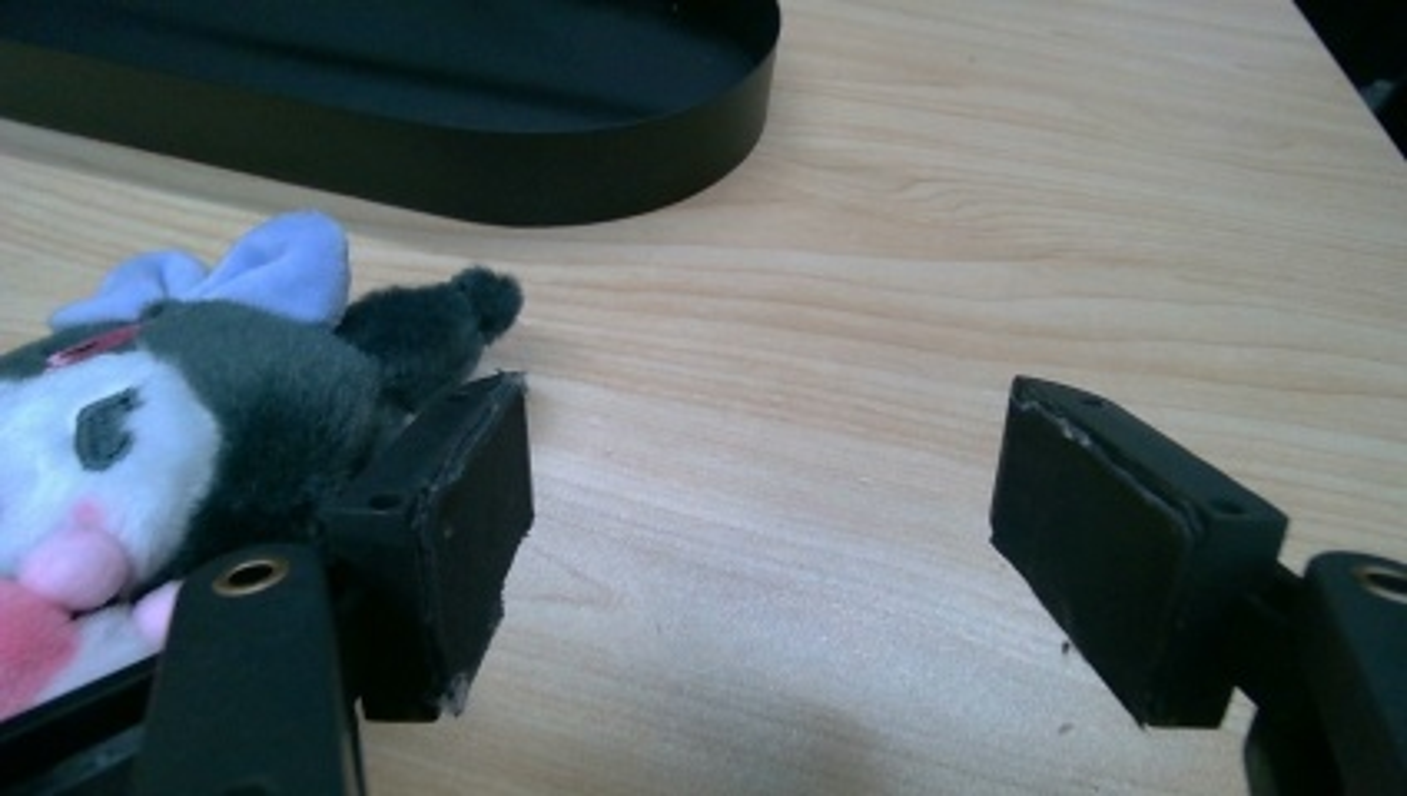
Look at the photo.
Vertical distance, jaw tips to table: 4.1 cm
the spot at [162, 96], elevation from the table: 2.1 cm
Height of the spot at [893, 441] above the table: 0.0 cm
